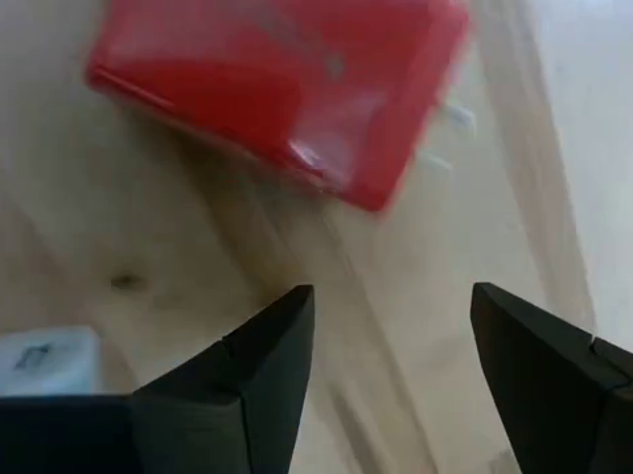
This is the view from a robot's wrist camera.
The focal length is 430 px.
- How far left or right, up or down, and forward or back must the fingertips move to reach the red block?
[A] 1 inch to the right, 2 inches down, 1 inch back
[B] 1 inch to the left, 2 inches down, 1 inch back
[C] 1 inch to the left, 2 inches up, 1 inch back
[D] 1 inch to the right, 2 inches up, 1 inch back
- C
